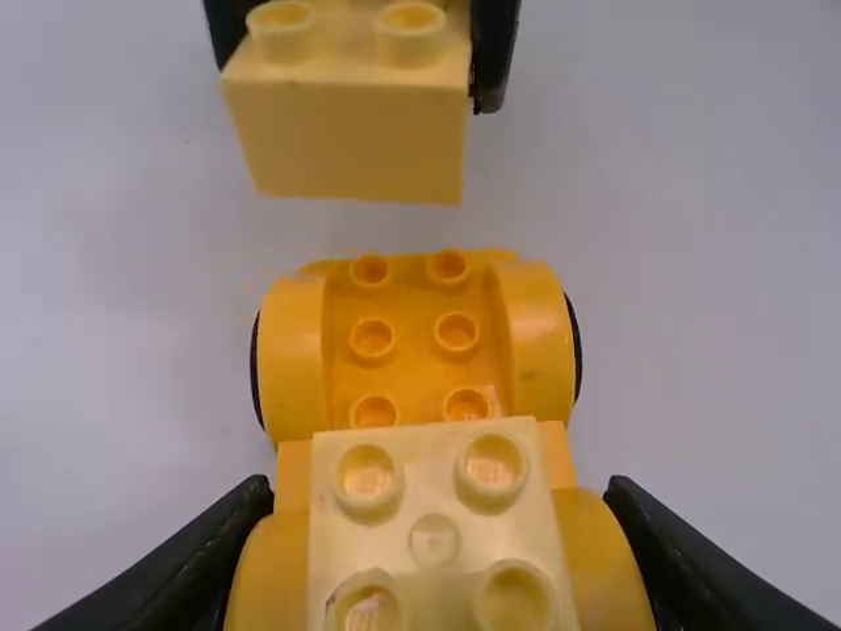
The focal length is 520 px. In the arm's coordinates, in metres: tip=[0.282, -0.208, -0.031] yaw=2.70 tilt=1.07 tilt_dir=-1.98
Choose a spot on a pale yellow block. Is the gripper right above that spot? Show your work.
Pale yellow block: at (435, 539)
Going straight down, the gripper lands at: (434, 506)
Error right in the image ≈ 0.002 m
Error up in the image ≈ -0.011 m
Image right, in the arm's axes = (cos(yaw), sin(yaw)) = (cos(2.70), sin(2.70)) = (-0.904, 0.427)
Image up, in the arm's axes = (-sin(yaw), cos(yaw)) = (-0.427, -0.904)
Move = error right × image right + error up × image up = 0.002 × (-0.904, 0.427) + (-0.011) × (-0.427, -0.904) = (0.003, 0.011) m
New position = tip + move = (0.282, -0.208) + (0.003, 0.011) = (0.285, -0.197) m
Distance to move = √(0.003² + 0.011²) = 0.011 m
Lined up (within 0.02 m)? 0.011 < 0.02, so yes
